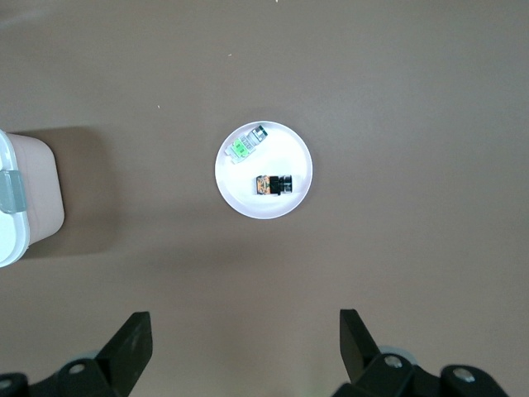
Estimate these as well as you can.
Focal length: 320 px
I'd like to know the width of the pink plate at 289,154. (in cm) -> 18.6 centimeters
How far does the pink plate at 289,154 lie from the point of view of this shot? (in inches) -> 24.2 inches
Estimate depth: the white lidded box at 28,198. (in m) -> 0.524 meters
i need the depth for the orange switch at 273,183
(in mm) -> 616 millimeters
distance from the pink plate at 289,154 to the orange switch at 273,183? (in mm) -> 64 millimeters
